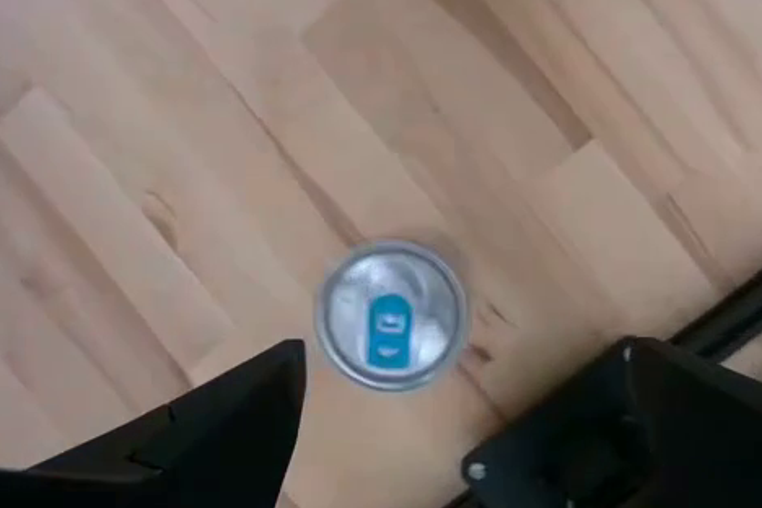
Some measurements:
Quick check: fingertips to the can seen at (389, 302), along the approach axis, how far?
0.063 m
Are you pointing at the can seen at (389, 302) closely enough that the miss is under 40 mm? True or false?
true
